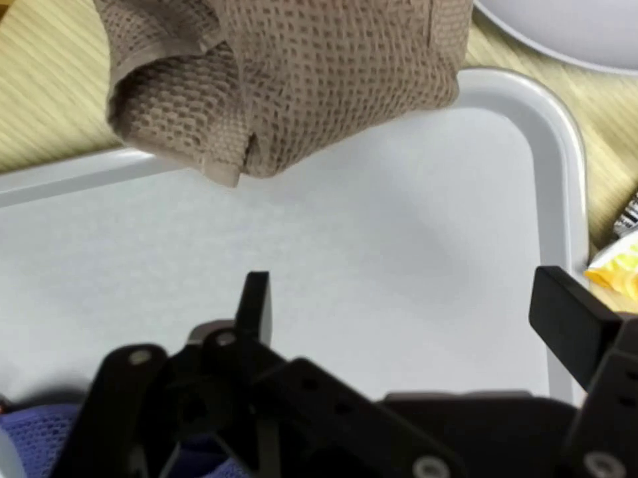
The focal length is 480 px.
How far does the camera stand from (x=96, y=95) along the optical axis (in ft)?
0.837

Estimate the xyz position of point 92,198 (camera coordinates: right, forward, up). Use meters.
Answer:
(-0.129, 0.275, 0.023)

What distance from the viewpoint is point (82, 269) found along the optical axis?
29.4cm

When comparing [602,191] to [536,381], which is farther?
[536,381]

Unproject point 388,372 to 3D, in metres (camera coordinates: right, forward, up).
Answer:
(0.044, 0.312, -0.085)

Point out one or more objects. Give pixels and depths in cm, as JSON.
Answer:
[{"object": "purple cloth", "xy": [40, 435], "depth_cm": 31.2}]

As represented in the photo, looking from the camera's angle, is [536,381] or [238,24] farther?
[536,381]

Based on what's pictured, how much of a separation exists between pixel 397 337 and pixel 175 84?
194 millimetres

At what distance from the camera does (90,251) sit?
28.9 centimetres

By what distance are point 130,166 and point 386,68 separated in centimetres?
14.9

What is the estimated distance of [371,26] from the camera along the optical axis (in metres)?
0.164

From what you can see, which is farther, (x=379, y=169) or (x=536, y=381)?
(x=536, y=381)

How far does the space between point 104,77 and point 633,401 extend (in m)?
0.261

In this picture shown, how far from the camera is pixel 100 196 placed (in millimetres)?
274

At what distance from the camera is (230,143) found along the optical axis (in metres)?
0.194

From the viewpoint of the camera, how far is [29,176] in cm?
25.6

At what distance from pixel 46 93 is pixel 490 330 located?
285 mm

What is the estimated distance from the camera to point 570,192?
0.245 metres
